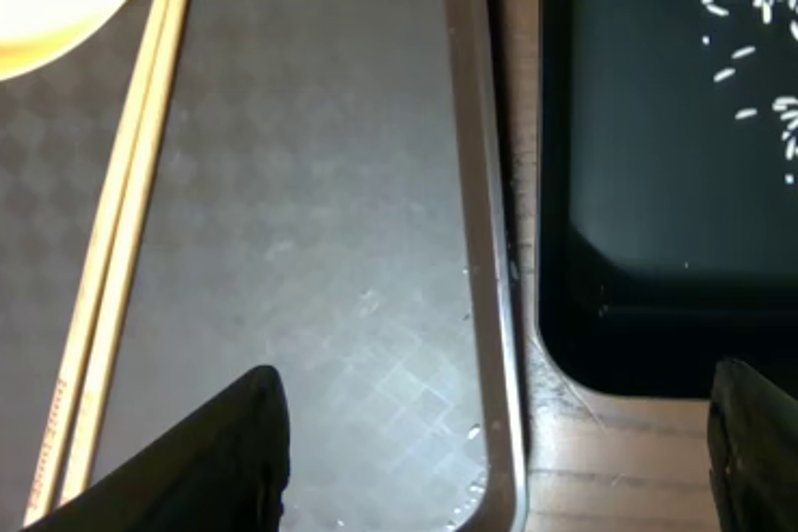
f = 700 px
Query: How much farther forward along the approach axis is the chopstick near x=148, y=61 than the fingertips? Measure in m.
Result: 0.154 metres.
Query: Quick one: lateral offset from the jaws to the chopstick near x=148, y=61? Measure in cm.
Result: Left 11.3 centimetres.
